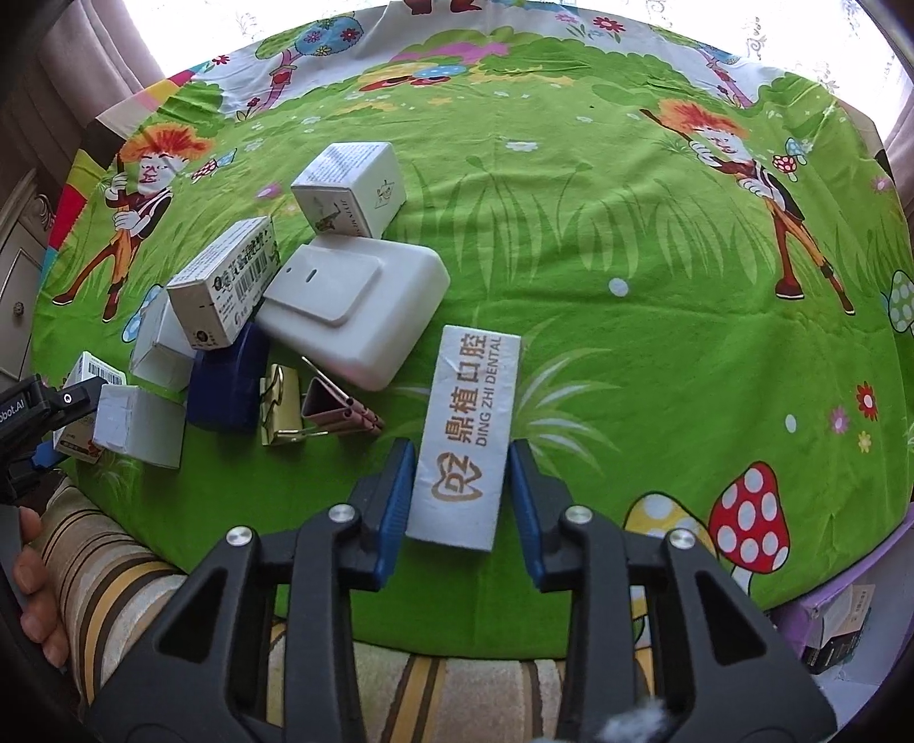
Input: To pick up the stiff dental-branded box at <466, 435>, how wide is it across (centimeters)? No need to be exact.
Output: ~3 centimeters
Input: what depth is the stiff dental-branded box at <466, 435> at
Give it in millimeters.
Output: ~116 millimeters
